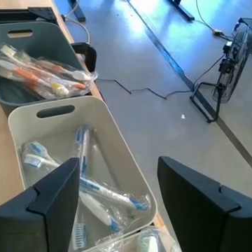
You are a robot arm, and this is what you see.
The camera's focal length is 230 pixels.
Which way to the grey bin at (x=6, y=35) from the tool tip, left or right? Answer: left
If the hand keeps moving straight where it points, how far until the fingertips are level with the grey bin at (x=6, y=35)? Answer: about 358 millimetres
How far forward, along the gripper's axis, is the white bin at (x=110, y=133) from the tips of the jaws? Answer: about 209 millimetres
